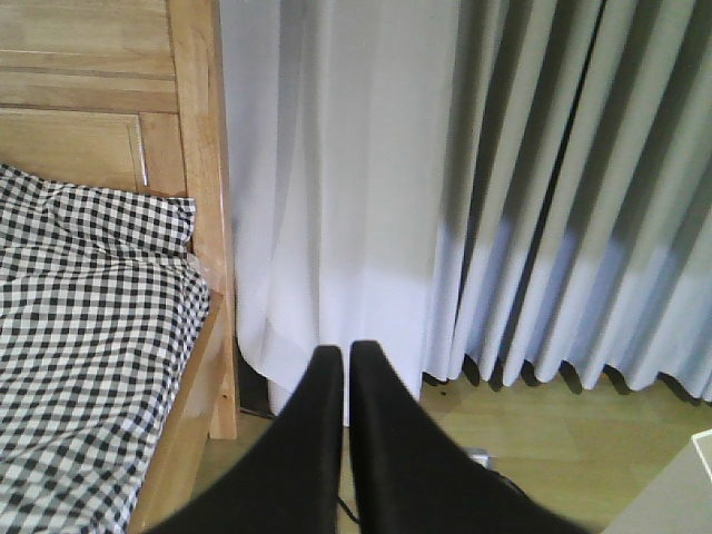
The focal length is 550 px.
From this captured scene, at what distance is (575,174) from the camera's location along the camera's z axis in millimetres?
1139

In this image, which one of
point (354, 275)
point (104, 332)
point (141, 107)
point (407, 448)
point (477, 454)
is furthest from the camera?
point (477, 454)

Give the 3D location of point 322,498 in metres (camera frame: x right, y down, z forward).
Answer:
(-0.003, 0.030, 0.065)

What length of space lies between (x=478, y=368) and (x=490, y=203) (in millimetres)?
486

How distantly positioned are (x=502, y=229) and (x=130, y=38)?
844 millimetres

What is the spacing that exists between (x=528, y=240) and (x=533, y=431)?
47.4cm

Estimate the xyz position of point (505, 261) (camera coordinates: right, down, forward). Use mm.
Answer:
(370, 43, 1275)

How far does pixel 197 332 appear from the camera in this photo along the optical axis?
0.91 meters

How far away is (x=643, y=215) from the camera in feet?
3.94

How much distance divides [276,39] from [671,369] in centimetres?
128.7

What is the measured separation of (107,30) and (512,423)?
3.927ft

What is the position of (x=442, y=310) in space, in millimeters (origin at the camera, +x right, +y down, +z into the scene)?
(229, 160, 1303)

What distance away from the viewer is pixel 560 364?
1418mm

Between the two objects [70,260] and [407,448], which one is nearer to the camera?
[407,448]

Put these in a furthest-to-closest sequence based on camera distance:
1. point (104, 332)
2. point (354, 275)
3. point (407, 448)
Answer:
1. point (354, 275)
2. point (104, 332)
3. point (407, 448)

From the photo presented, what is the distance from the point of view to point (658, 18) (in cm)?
100.7

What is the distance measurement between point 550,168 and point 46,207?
3.066 ft

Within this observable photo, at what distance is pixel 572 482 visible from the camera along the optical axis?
121.9 cm

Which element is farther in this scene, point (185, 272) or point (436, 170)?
point (436, 170)

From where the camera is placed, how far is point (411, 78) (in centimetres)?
97.1

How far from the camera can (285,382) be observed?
1191mm

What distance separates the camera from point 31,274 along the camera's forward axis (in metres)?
0.78
